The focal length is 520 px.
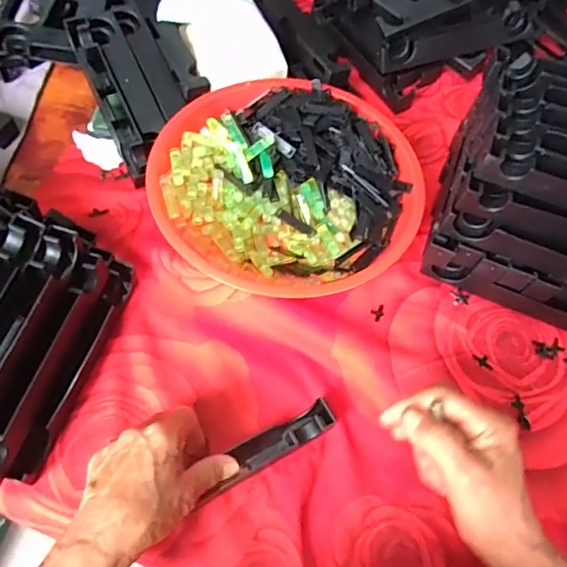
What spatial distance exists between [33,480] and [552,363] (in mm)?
471

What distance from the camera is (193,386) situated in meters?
0.45

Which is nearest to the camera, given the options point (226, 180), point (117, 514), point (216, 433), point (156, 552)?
point (117, 514)

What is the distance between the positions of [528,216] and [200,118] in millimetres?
323

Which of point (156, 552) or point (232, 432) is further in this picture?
point (232, 432)

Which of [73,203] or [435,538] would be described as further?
[73,203]

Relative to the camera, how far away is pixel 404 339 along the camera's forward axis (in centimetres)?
48.5

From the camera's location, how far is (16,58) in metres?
0.61

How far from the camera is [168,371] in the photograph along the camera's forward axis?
458 mm

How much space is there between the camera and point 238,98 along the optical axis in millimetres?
533

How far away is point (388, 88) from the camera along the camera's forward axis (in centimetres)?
63.4

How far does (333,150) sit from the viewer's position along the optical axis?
0.51 meters

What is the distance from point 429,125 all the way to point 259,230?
0.27 meters

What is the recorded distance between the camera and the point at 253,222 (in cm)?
50.4

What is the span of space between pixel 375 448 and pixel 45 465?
27.0cm

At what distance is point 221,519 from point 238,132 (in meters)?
0.35

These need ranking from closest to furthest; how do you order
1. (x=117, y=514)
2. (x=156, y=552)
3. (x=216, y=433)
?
(x=117, y=514) < (x=156, y=552) < (x=216, y=433)

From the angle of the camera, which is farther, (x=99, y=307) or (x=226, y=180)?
(x=226, y=180)

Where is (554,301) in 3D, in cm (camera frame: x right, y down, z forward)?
(25.8, 1.7, 49.1)

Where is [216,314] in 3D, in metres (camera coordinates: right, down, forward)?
(-0.063, 0.029, 0.484)

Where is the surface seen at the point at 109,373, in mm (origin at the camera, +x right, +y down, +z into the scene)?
(-153, 79, 452)

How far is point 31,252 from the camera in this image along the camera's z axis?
410mm

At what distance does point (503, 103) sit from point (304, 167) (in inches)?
7.15
